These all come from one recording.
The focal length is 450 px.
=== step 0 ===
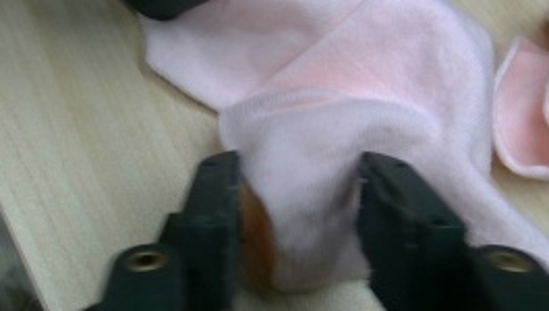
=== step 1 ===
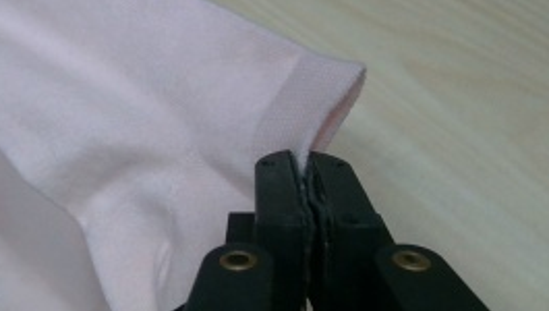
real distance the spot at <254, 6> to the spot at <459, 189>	13.6 centimetres.
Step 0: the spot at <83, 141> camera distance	11.5 centimetres.
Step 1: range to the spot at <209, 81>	11.8 centimetres.
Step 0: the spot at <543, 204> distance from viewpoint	13.7 centimetres.
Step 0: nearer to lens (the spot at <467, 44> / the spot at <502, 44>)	The spot at <467, 44>.
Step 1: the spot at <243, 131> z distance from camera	11.1 centimetres.
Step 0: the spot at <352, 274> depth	11.0 centimetres.
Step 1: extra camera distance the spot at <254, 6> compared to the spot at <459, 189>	4.2 centimetres.
